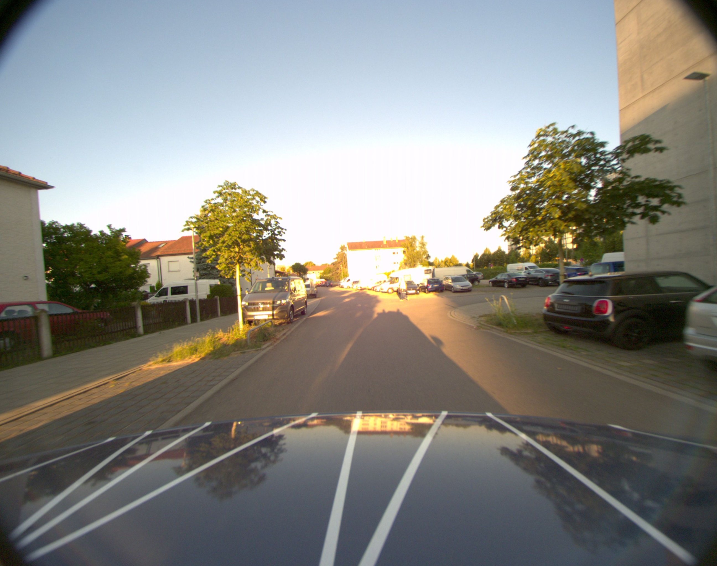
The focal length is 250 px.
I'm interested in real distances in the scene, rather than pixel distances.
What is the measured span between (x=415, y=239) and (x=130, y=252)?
5471 cm

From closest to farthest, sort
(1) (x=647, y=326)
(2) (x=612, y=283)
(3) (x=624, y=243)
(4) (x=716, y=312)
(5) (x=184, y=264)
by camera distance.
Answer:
(4) (x=716, y=312), (1) (x=647, y=326), (2) (x=612, y=283), (3) (x=624, y=243), (5) (x=184, y=264)

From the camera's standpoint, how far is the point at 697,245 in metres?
8.25

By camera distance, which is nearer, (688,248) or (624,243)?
(688,248)

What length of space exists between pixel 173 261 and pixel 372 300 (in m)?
25.9

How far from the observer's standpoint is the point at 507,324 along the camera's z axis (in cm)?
737

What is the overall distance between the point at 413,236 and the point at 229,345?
59.0 metres

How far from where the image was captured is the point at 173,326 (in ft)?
34.6

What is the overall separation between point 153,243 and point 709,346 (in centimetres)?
4596

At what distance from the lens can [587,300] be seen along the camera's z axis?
5241 millimetres

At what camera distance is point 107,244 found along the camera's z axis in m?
11.8

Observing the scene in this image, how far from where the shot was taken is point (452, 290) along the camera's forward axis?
23.7m

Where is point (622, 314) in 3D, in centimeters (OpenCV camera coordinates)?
(475, 52, 456)

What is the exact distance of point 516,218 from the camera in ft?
23.3

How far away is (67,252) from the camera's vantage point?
430 inches

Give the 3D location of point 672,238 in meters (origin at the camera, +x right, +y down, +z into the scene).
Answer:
(11.01, -1.66, 8.86)

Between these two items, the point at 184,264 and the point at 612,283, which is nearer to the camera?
the point at 612,283

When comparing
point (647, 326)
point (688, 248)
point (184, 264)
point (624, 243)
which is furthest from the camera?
point (184, 264)

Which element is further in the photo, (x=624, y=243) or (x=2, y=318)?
(x=624, y=243)

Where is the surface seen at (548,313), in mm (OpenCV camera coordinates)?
(4443, 647, 5940)

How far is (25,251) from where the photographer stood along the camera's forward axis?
9.10 meters

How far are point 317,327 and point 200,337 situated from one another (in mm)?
4009

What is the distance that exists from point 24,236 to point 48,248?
1.72m
